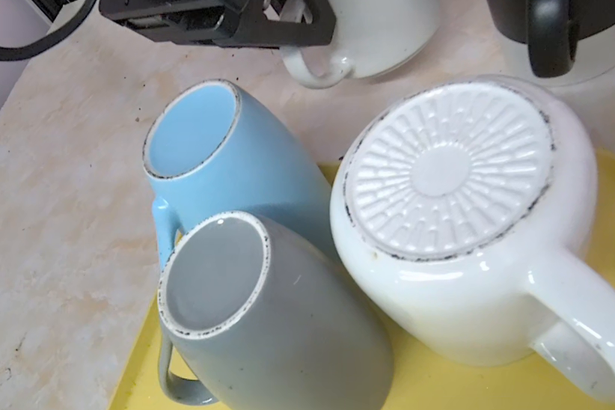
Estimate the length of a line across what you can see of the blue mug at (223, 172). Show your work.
True span ≈ 8.7 cm
Opposite edges: (147, 175), (319, 169)
Span in the image = sqrt((319 - 147)^2 + (175 - 169)^2) = 172 px
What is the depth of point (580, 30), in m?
0.241
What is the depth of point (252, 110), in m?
0.234
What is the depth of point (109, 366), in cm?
35.1
